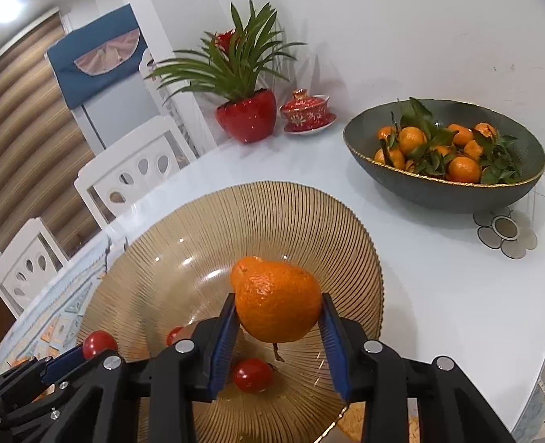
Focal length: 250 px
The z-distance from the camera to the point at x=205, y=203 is 27.2 cm.
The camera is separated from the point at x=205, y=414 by 14.5 cm.
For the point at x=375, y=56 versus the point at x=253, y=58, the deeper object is the point at x=253, y=58.
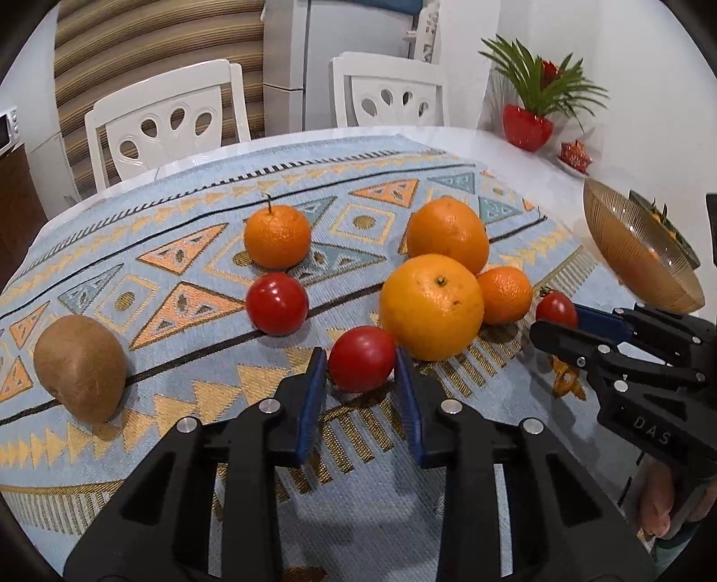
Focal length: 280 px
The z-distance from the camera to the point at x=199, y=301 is 15.7 cm.
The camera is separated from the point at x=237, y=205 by 22.7 cm.
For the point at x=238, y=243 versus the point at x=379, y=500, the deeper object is the point at x=238, y=243.
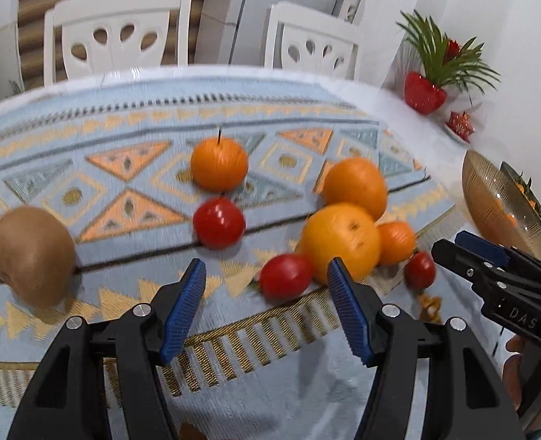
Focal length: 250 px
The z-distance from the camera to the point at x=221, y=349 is 12.3 cm.
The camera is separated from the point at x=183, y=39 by 44.7 cm.
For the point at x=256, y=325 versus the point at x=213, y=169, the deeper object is the point at x=213, y=169.
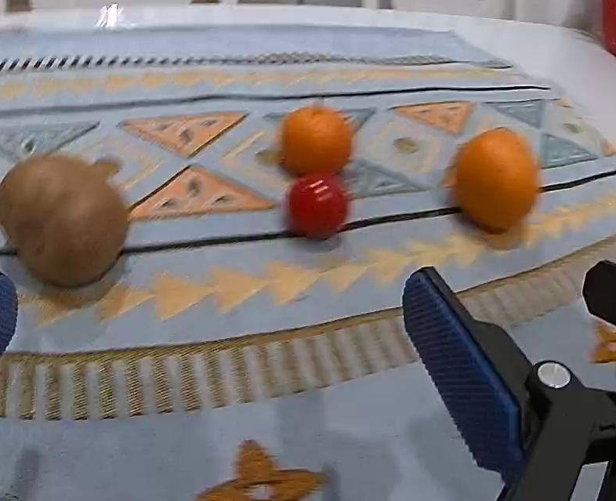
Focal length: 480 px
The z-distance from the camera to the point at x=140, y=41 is 40.3 cm.
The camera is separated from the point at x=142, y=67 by 33.9 cm.
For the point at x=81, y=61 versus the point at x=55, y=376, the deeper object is the point at x=81, y=61.
